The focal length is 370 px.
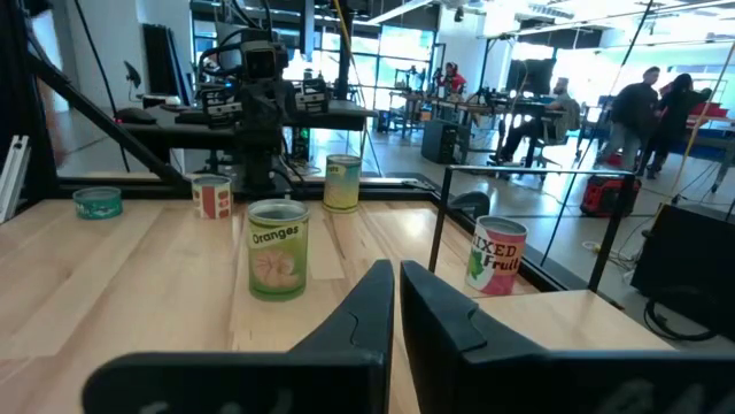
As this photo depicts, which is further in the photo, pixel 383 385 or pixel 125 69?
pixel 125 69

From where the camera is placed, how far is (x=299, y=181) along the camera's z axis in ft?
2.656

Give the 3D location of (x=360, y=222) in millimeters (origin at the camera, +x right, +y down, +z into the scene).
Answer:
(-9, 23, 671)

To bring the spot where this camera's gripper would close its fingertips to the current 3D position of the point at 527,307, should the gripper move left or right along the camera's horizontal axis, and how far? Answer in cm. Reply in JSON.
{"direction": "right", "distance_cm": 15.6}

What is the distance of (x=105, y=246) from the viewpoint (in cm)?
49.9

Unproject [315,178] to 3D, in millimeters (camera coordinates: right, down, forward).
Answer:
(-113, -71, 849)

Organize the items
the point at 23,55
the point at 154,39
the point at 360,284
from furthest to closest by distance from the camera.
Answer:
1. the point at 154,39
2. the point at 23,55
3. the point at 360,284

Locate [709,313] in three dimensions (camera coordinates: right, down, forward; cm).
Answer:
(188.6, 56.6, 201.7)

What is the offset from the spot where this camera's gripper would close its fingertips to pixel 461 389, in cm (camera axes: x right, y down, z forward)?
(0.5, 1.0, -5.0)

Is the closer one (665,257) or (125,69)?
(665,257)

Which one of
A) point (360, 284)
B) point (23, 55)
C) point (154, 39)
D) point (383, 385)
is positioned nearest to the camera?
point (383, 385)

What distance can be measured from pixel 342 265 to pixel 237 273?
13.9 centimetres

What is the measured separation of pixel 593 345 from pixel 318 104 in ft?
1.560

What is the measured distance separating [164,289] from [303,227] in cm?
17.7

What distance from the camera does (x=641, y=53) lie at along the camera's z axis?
15.434 feet

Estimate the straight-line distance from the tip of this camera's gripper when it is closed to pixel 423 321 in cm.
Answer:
3.2

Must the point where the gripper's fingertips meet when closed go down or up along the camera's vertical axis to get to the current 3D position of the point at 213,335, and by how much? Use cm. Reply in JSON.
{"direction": "down", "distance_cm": 10.3}

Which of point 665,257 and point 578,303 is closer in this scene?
point 578,303

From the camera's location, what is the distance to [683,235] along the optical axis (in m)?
2.096

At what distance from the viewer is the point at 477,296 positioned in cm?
47.3

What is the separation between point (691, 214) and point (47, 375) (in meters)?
2.734

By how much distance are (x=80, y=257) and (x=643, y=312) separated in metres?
2.644

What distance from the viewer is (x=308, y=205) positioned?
0.732 meters

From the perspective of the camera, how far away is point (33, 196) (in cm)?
63.0

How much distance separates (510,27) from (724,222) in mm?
3833

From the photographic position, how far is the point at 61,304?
1.248 feet

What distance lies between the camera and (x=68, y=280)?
16.56 inches
